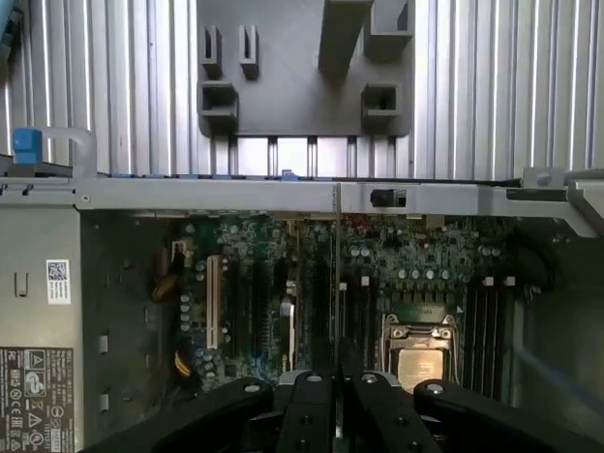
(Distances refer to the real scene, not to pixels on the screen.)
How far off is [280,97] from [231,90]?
0.164 ft

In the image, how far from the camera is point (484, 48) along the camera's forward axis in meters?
0.377

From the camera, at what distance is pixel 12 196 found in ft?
0.688

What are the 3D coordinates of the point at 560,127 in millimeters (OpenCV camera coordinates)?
(261, -100, 380)

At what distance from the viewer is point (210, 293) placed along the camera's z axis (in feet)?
1.146

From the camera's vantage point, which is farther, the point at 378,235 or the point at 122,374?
the point at 378,235

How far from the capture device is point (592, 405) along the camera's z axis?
266 millimetres

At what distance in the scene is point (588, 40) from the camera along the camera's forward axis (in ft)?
1.241

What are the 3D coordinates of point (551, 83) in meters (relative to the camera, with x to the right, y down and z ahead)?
(0.250, -0.143, 0.379)

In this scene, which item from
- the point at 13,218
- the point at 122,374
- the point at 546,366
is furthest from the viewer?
the point at 546,366

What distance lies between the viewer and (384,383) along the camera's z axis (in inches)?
4.16

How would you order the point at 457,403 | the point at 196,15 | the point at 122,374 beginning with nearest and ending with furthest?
the point at 457,403, the point at 122,374, the point at 196,15

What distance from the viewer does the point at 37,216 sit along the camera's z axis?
21.3cm

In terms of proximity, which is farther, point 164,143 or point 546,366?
point 164,143

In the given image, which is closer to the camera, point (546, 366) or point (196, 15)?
point (546, 366)

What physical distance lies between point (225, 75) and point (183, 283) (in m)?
0.203

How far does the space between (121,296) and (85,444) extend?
91mm

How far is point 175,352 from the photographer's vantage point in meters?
0.363

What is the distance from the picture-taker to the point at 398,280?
0.363 metres

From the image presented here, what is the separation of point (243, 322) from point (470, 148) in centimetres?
28.3

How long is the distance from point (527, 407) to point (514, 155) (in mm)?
240

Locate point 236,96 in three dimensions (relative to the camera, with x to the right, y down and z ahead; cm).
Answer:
(-6.2, -12.4, 36.3)

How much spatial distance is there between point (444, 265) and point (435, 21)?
0.789ft
